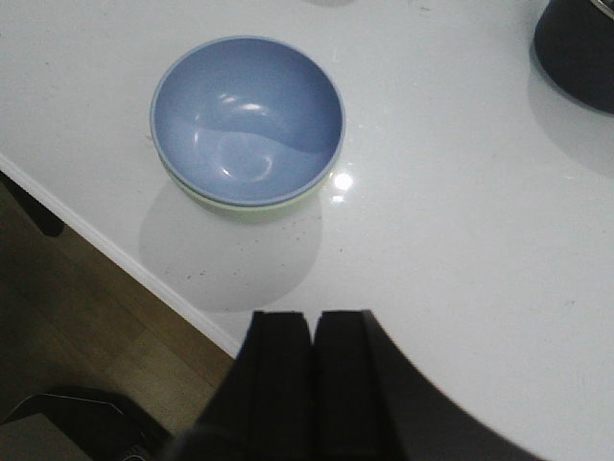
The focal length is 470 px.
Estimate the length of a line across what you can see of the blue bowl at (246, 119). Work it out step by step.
Real size ≈ 13.4 cm
Edges: (151, 121), (342, 121)
Size in the image = 342 - 151 = 191 px
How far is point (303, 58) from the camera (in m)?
0.352
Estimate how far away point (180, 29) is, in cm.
46.7
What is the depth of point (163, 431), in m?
0.972
